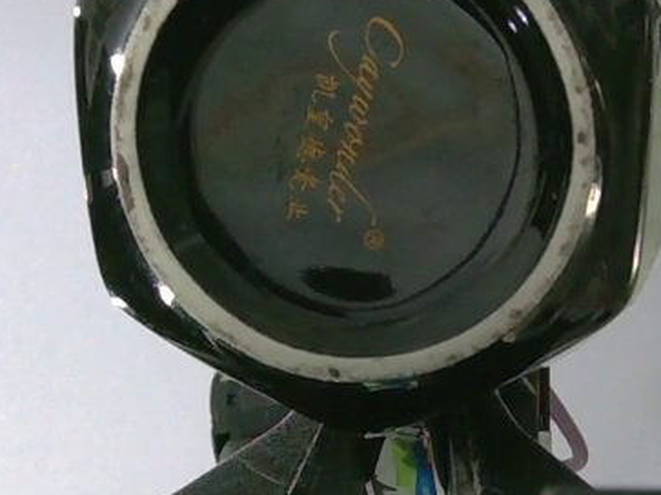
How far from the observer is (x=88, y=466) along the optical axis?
0.731 meters

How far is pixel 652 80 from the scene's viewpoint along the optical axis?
0.270 feet

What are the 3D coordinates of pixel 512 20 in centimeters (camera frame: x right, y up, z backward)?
(2.0, 2.4, -8.3)

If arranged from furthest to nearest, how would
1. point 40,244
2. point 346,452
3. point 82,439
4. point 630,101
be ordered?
point 82,439, point 40,244, point 346,452, point 630,101

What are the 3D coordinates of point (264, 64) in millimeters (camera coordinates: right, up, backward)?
(-7, 20, -90)

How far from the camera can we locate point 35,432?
0.724 m

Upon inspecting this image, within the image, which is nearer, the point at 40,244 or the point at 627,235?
the point at 627,235

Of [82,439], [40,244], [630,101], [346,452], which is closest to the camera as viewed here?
[630,101]

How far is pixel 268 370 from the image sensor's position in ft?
0.291

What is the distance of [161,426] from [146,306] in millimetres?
653

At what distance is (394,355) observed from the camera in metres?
0.086

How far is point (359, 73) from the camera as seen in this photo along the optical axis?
0.089 m

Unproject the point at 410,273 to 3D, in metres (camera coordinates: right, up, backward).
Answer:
(0.009, -0.003, -0.090)

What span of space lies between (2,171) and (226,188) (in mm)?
611

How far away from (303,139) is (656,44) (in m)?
0.040

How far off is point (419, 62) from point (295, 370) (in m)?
0.036

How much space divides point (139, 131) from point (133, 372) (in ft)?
2.084

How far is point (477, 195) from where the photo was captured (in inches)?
3.45

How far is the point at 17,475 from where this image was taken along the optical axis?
2.426 ft

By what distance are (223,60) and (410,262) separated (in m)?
0.030

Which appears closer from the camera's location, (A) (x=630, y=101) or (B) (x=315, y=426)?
(A) (x=630, y=101)

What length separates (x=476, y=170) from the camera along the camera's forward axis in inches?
3.43
